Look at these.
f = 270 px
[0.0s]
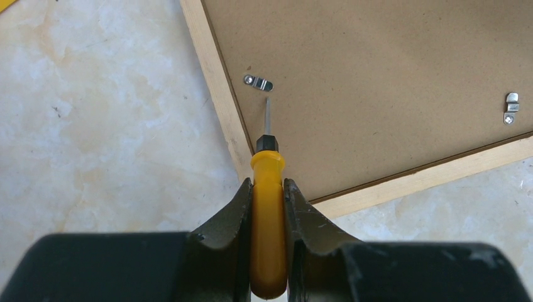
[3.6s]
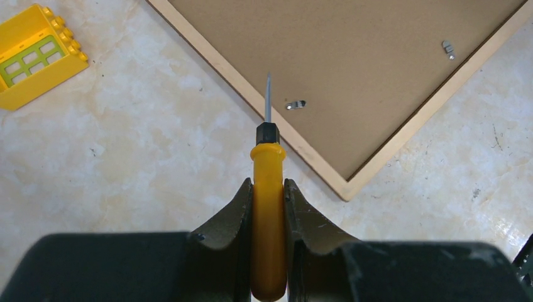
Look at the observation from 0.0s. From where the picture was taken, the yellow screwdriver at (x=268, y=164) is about 6 in away.
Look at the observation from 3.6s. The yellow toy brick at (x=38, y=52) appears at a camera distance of 12 in.
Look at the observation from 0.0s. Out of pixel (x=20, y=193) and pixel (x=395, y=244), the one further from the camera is pixel (x=20, y=193).
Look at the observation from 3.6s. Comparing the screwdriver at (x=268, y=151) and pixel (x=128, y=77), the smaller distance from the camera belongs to the screwdriver at (x=268, y=151).
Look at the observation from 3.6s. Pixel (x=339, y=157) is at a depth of 12 in.
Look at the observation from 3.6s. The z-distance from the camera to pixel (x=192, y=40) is 12 in.
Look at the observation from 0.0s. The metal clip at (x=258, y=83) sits 8 in from the camera.
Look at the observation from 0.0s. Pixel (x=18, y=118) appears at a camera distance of 9 in.
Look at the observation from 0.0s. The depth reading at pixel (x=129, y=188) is 9 in.
